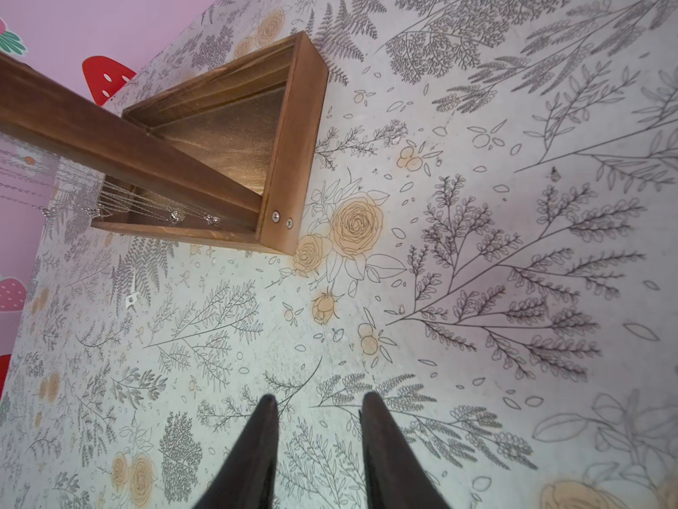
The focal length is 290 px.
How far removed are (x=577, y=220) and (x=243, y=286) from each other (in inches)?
8.53

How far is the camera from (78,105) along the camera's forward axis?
108 mm

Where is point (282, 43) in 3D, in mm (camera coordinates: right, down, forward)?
(-44, -151, 210)

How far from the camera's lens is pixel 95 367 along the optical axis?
336 mm

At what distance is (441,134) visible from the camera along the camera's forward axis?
176 millimetres

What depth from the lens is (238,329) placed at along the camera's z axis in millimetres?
230

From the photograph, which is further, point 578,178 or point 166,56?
point 166,56

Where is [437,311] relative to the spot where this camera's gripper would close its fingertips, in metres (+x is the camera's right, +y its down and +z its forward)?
(0.060, -0.020, 0.062)

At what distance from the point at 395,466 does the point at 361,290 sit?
0.387 ft

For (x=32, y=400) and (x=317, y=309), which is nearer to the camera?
(x=317, y=309)

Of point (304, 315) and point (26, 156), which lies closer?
point (304, 315)

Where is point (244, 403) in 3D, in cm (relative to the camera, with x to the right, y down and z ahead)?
(-7.3, 10.6, 21.3)

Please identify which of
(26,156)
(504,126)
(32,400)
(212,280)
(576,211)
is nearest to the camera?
(576,211)

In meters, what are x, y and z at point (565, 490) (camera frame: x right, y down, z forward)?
(0.090, 0.088, 0.123)

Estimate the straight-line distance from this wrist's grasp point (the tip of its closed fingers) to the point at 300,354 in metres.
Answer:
0.10

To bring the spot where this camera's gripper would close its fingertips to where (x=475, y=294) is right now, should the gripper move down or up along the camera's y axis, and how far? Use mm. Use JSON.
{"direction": "up", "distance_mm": 30}

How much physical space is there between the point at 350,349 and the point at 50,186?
0.82 meters

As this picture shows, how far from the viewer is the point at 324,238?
0.667ft

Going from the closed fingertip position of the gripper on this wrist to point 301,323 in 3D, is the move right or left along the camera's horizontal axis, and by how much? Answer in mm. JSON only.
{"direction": "left", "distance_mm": 20}

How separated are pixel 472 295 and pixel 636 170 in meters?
0.08

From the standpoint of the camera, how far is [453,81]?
0.588 ft

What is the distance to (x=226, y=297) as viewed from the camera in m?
0.24

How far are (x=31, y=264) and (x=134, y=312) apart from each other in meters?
0.48

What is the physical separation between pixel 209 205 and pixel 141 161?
0.04m

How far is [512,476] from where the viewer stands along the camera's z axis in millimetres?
131

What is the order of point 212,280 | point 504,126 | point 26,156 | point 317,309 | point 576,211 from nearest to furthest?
point 576,211
point 504,126
point 317,309
point 212,280
point 26,156

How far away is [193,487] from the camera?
224 millimetres
